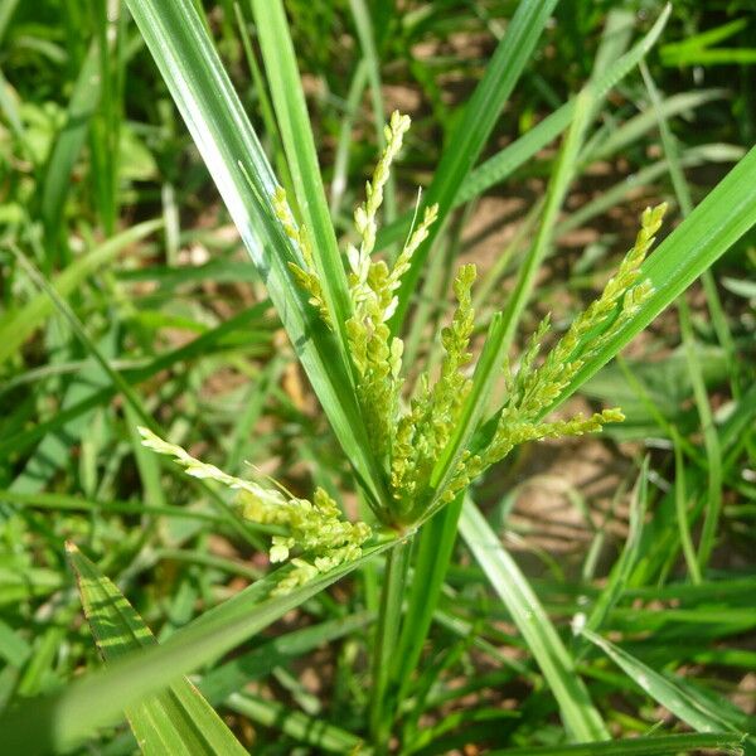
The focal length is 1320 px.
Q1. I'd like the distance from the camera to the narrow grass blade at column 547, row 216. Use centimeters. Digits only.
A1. 13.6

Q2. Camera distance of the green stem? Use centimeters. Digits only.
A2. 18.1

